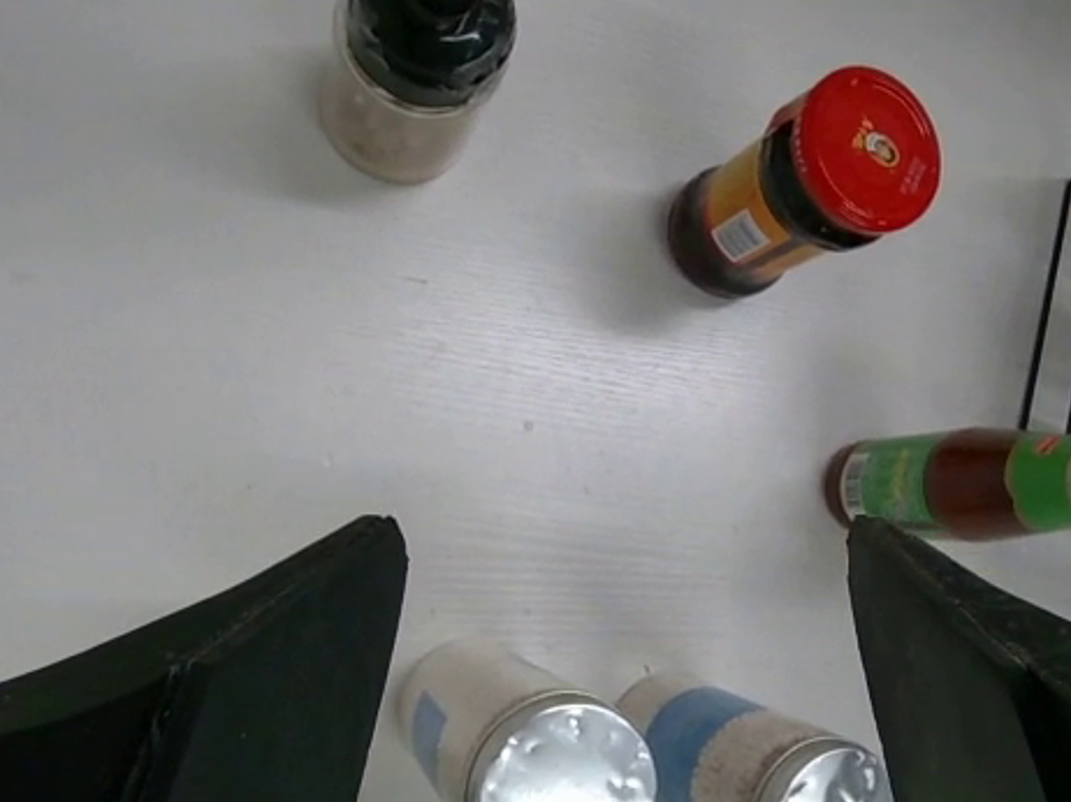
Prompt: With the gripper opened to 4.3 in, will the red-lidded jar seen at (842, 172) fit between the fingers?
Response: Yes

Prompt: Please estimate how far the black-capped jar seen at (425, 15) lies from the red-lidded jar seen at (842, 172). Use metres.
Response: ~0.158 m

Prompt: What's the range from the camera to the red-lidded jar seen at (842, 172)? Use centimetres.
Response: ~34.1 cm

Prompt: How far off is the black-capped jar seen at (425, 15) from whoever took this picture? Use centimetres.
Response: ~29.9 cm

